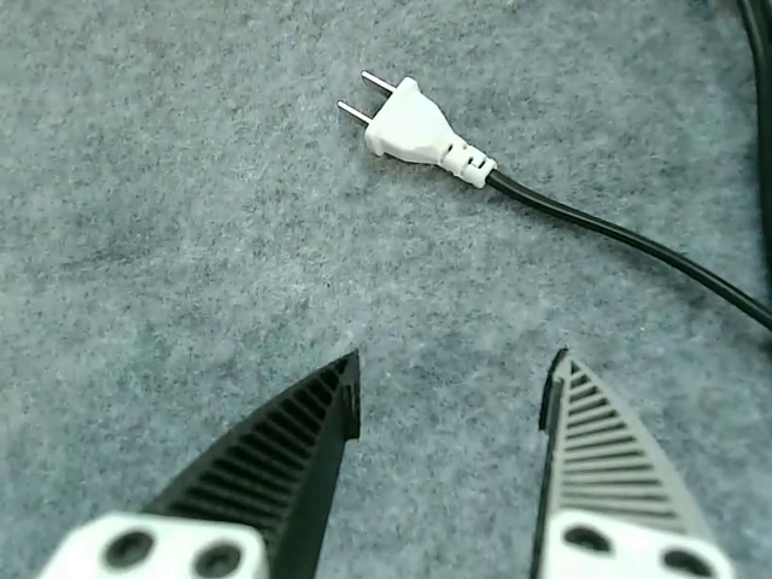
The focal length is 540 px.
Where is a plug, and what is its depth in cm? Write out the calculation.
Location: (411, 132)
Edge pixels: (394, 157), (441, 111)
Span in pixels = √((441 − 394)² + (157 − 111)²) = 66 px
Real span ≈ 1.9 cm
Distance = focal length × real span / span in pixels = 540 × 1.9 / 66 = 15.5 cm
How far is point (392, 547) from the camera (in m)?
0.147
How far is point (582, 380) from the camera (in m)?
0.114
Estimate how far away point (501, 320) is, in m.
0.155
